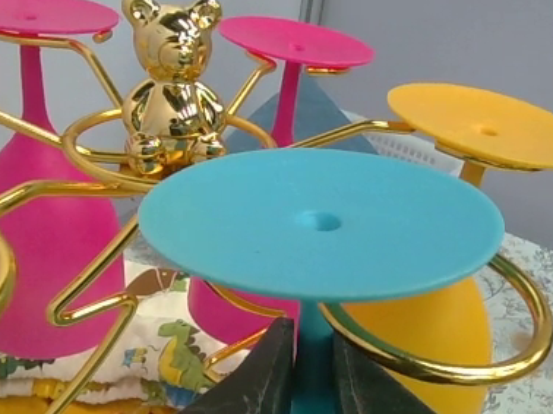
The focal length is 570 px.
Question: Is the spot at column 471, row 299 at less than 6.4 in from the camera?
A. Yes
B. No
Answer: B.

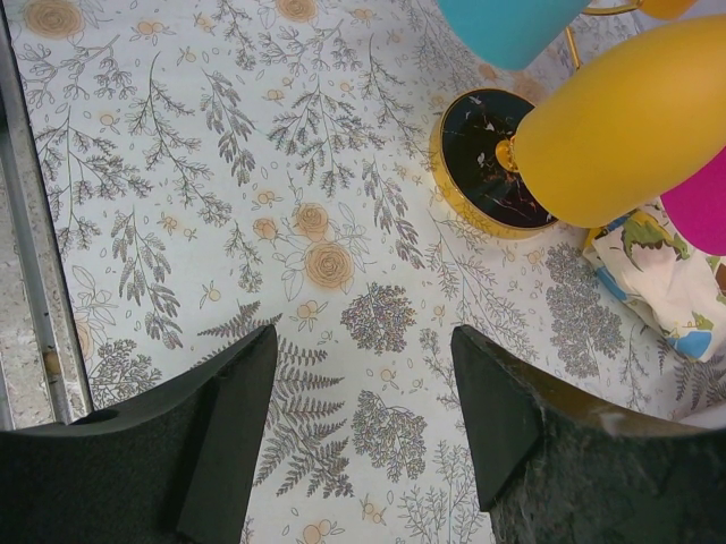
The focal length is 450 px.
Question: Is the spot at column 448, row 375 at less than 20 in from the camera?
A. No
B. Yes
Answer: B.

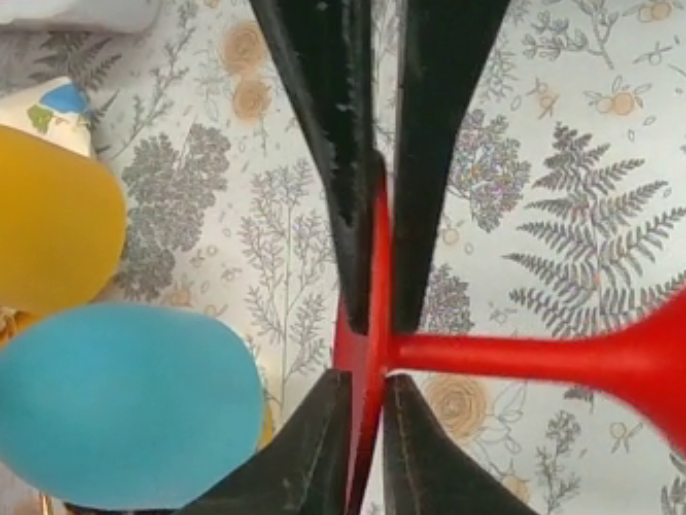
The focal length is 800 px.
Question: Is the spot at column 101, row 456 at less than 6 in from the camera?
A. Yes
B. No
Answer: B.

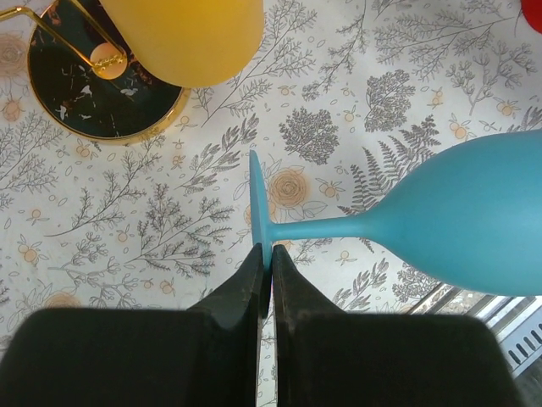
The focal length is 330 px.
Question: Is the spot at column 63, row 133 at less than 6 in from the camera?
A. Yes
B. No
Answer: B.

